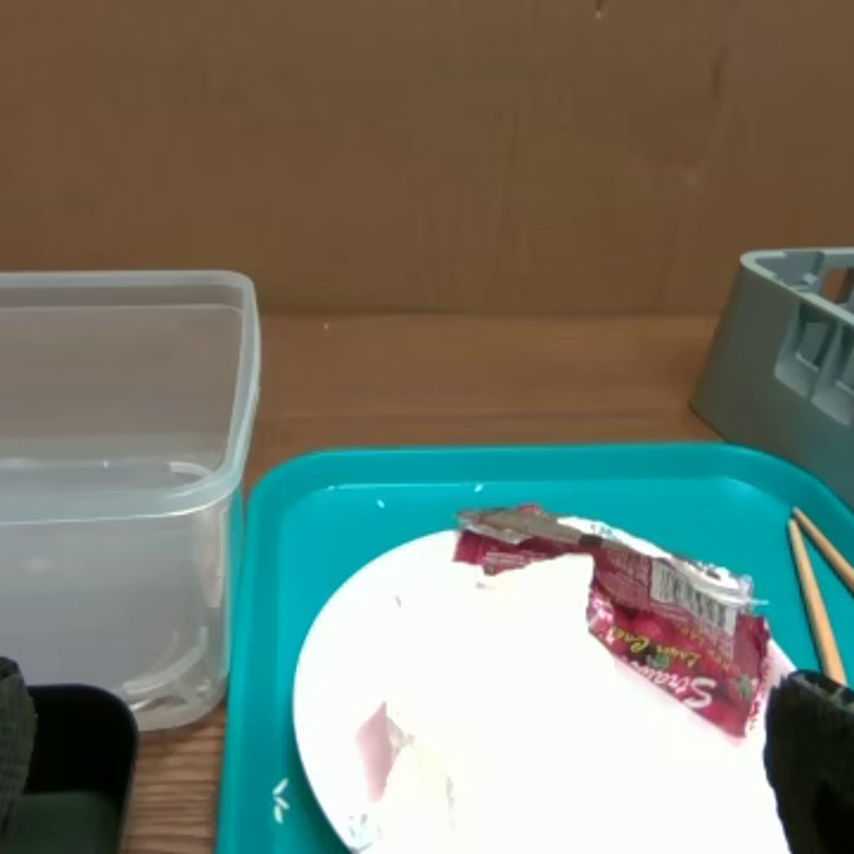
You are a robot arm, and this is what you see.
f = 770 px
Prompt: Estimate the straight-line distance from the gripper tips to the teal tray located at (703,499).
A) 0.358 m
B) 0.192 m
Response: A

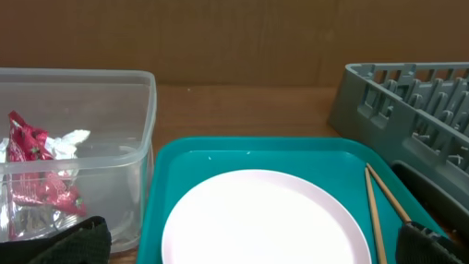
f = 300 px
Prompt: Estimate the straight-line distance from the gripper tips to the teal tray located at (326,160).
A) 0.342 m
B) 0.699 m
Response: A

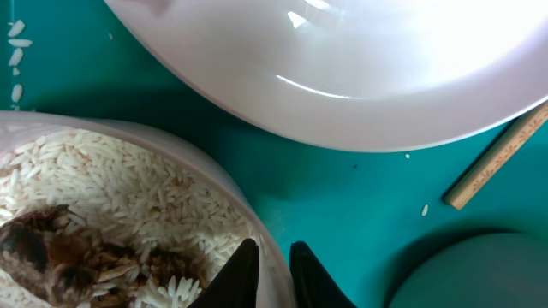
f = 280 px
Prompt: Estimate the straight-line distance from the gripper tips to the white bowl located at (23,125).
A) 0.189 m
B) 0.092 m
Response: B

